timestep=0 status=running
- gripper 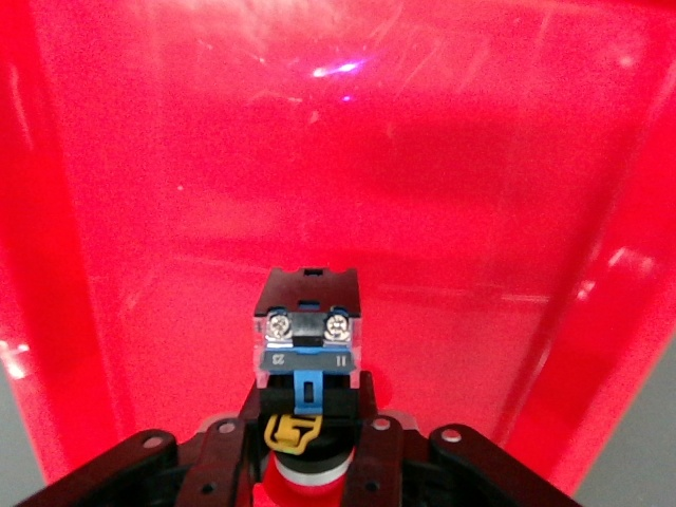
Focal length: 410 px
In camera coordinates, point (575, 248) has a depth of 6.7 in.
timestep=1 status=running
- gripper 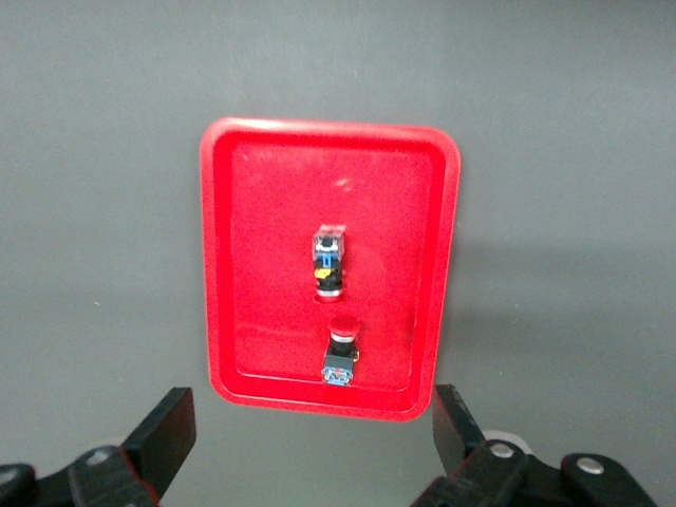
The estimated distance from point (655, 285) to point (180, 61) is 22.1 in.
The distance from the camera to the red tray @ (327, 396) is 19.5 in.
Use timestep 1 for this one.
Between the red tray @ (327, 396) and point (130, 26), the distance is 18.3 in.
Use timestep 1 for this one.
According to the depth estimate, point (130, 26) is 16.7 in from the camera.
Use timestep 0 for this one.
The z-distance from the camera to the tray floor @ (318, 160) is 6.2 in.
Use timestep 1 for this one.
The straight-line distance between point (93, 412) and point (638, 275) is 27.4 in.
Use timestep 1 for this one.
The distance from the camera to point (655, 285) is 17.2 in.
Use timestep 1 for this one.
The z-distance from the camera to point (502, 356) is 18.7 in.
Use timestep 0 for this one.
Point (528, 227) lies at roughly 6.5 in from the camera.
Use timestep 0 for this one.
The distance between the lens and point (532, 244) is 6.7 in.
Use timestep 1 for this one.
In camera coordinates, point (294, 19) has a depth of 16.1 in.
